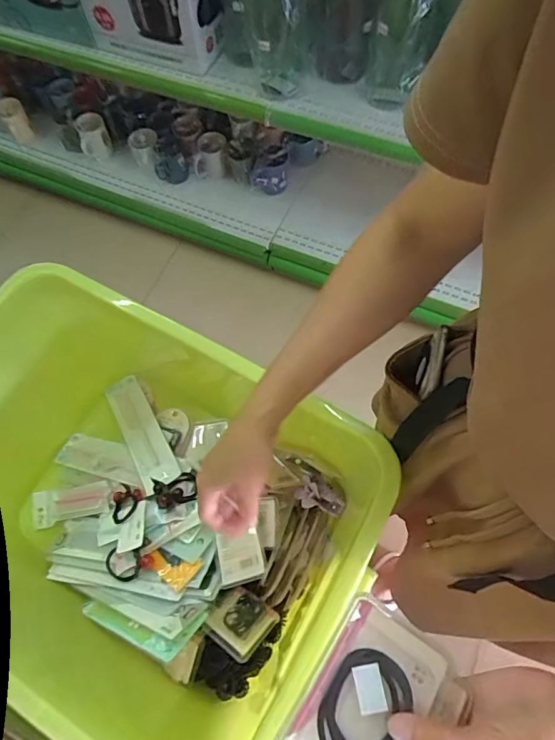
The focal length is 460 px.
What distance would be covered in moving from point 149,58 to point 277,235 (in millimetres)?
518

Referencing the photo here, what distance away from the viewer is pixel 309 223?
1.411 m

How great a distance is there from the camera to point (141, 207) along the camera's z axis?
1.424 metres

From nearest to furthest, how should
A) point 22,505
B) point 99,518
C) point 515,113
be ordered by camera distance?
point 515,113 < point 99,518 < point 22,505

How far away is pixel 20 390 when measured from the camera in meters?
0.687

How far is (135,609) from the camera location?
23.66 inches

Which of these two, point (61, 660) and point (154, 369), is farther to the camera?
point (154, 369)

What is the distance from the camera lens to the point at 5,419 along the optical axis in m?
0.701

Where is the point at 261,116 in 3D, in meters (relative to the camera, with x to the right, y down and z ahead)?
(-0.036, -0.568, 1.036)

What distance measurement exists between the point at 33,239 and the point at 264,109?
0.953 meters

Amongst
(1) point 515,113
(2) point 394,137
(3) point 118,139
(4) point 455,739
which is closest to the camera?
(1) point 515,113

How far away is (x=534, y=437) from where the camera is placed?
0.773 ft

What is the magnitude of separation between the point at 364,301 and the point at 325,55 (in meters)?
0.841

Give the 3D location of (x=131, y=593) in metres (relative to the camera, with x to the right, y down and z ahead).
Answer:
(-0.195, 0.299, 0.619)

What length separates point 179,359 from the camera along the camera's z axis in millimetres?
828

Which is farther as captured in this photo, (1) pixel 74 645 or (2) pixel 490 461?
(1) pixel 74 645

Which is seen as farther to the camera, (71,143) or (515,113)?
(71,143)

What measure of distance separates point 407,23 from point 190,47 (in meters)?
0.449

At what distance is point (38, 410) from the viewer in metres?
0.739

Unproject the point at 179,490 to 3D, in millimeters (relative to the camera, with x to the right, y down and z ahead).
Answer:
(-142, 174, 667)

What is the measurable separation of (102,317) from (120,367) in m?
0.135

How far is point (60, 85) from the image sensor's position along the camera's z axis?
1.421 m

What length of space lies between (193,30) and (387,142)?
46.7cm
